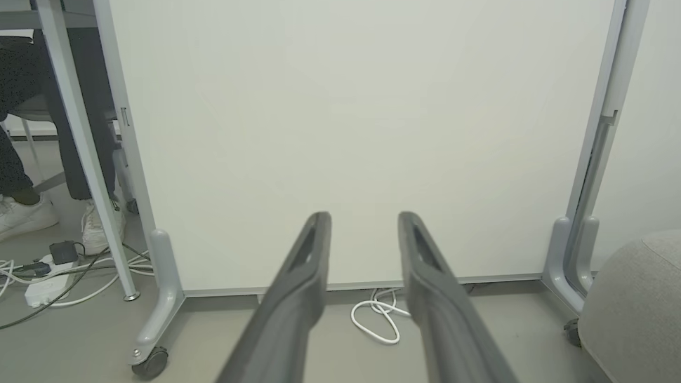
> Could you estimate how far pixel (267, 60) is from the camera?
672mm.
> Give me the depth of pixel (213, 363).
741mm.
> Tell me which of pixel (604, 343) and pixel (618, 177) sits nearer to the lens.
Pixel (604, 343).
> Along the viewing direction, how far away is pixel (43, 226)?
1429mm.
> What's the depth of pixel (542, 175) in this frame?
756mm.
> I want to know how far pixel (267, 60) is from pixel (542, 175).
647mm.
